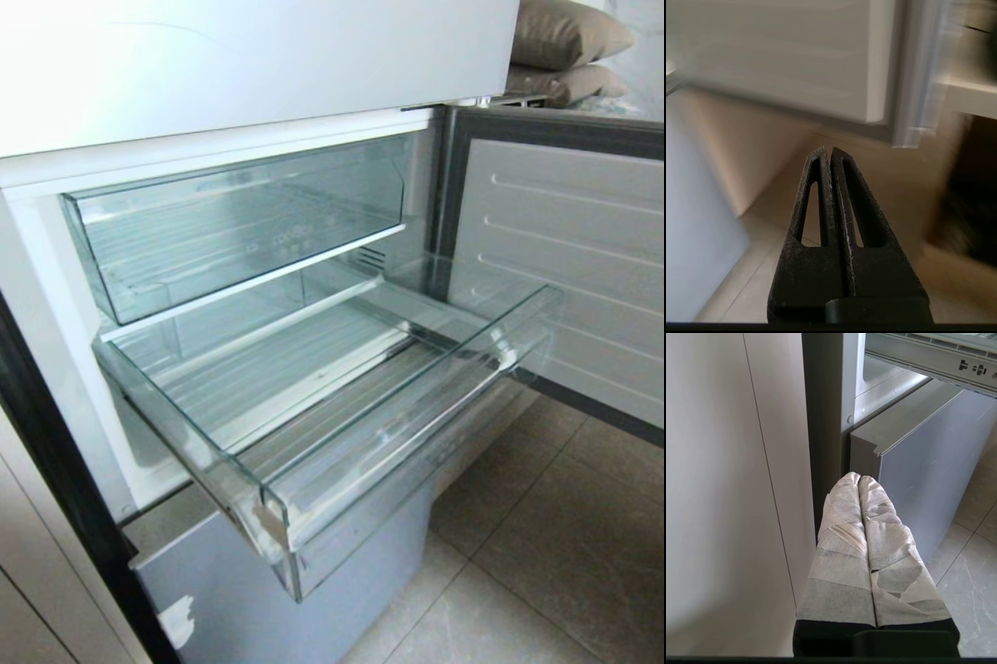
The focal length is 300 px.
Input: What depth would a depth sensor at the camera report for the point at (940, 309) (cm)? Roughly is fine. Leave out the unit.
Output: 94
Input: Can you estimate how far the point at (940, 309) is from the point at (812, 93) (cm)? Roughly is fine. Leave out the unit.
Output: 81
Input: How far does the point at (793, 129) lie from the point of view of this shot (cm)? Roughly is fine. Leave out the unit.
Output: 150
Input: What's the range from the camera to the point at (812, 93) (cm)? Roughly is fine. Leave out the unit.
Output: 47
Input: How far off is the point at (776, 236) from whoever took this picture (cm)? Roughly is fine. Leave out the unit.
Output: 119
